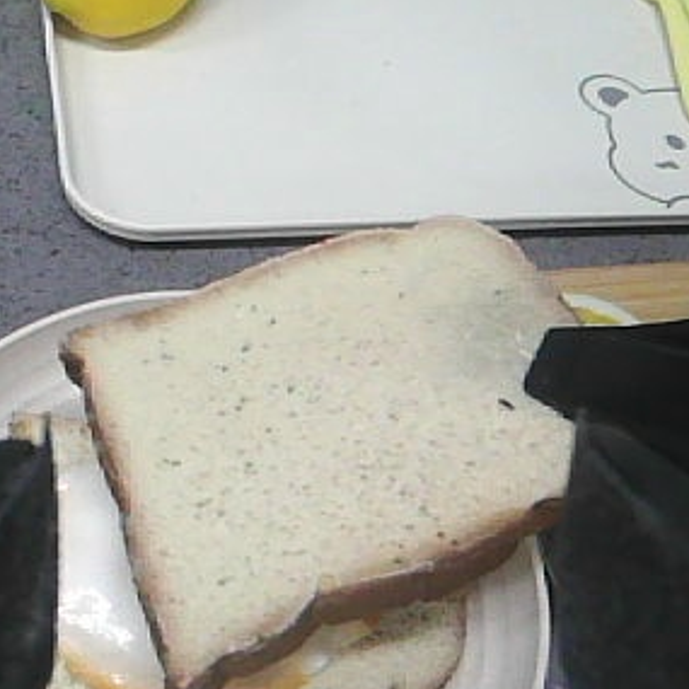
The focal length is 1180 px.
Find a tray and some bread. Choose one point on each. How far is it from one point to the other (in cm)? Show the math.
Tray: pixel (424, 54), depth ~ 57.4 cm
Bread: pixel (327, 448), depth ~ 31.2 cm
Gap in the image plane ~ 15.2 cm
Depth gap = 57.4 - 31.2 = 26.2 cm
Total distance = sqrt(gap in the image plane**2 + depth gap**2) = sqrt(15.2**2 + 26.2**2) = 30.3 cm
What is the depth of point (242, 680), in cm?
31.7
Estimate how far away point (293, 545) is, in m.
0.30
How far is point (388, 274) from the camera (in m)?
0.34
